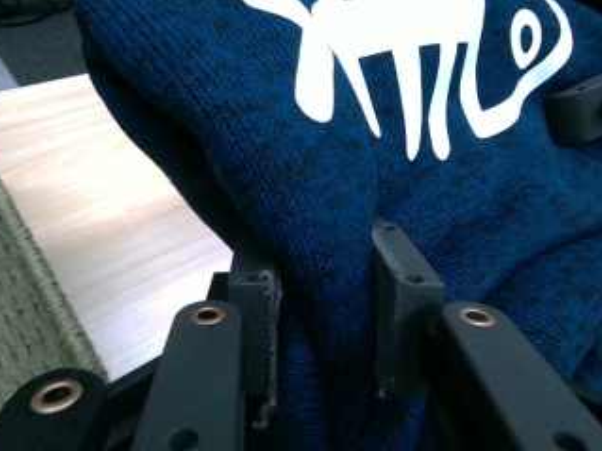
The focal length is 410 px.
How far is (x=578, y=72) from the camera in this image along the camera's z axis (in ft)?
0.567

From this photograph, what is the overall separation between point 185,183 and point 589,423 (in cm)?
8.3

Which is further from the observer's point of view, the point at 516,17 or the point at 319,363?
the point at 516,17

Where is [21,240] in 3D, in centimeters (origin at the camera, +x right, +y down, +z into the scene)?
(-11.7, 0.6, 16.5)

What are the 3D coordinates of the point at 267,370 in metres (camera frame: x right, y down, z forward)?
(-0.007, 0.028, 0.078)

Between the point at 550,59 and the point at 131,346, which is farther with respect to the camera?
the point at 131,346

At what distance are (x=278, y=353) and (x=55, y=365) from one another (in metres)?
0.222

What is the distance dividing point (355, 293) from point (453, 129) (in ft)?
0.223

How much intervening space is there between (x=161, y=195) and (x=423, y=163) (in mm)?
278

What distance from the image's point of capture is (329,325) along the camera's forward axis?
85 millimetres

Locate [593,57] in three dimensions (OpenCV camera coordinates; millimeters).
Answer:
(120, -69, 173)

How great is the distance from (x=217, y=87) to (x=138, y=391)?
0.177 feet

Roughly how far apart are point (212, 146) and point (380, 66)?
0.049 metres

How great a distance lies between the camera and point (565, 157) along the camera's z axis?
0.168 meters

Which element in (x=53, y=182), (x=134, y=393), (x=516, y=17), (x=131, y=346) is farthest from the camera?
(x=53, y=182)

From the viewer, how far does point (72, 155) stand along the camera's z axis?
0.346 meters

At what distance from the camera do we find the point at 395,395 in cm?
8.2

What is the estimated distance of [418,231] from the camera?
0.115 m

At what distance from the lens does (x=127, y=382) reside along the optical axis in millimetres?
65

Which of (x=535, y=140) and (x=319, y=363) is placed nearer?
(x=319, y=363)

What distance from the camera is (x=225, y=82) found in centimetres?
7.4

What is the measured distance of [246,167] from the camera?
7.6cm

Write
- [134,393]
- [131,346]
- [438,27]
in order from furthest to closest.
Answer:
1. [131,346]
2. [438,27]
3. [134,393]
